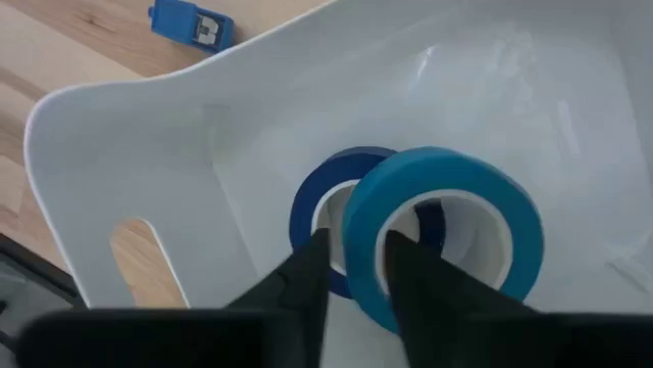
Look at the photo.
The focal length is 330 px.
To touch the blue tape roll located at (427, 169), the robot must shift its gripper 0.7 in to the right, 1.0 in up and 0.1 in back.
